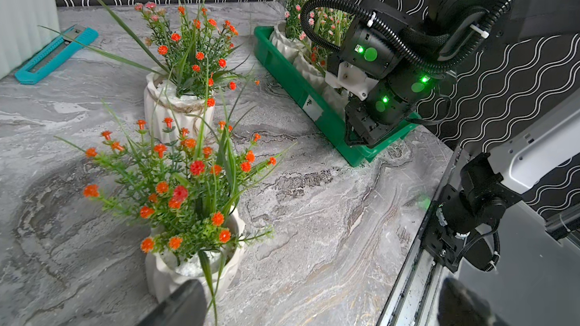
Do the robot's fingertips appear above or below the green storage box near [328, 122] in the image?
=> Below.
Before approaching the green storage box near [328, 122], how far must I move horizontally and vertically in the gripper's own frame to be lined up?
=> Right 0.9 cm; down 11.0 cm.
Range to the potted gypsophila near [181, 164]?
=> Around 21.0 cm.
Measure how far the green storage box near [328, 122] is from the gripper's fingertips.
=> Around 44.4 cm.
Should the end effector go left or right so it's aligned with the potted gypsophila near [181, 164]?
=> Left.
